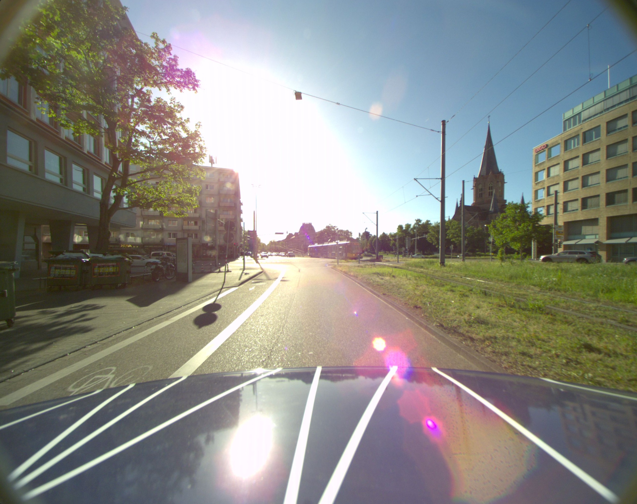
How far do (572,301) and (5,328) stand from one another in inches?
578

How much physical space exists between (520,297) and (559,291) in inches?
86.5

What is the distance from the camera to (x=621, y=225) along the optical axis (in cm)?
3211

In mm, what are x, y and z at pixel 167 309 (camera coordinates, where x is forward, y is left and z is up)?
(6897, 4704, -1682)

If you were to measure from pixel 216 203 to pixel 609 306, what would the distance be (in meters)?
56.7

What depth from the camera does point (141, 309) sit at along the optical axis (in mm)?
6830

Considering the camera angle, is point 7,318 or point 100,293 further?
point 100,293

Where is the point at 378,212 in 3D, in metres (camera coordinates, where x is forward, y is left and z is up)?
(32.64, -8.60, 6.11)

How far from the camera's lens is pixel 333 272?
17555 millimetres

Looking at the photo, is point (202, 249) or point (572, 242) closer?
point (572, 242)

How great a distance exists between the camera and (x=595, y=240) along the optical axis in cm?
3467

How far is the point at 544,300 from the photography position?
7.15m

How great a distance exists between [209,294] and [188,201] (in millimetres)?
7418

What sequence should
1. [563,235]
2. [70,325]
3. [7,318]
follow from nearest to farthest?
[7,318], [70,325], [563,235]

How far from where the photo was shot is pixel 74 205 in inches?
563

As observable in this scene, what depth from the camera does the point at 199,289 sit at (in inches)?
421

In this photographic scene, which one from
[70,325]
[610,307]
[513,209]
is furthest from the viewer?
[513,209]

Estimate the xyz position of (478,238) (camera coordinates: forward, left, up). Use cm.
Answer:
(7536, -5344, 550)

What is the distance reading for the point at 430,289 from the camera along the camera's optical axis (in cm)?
924

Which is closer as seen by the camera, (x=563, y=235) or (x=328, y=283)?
(x=328, y=283)

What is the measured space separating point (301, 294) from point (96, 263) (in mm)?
8545

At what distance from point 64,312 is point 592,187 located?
5844 cm

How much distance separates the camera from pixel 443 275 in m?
14.0
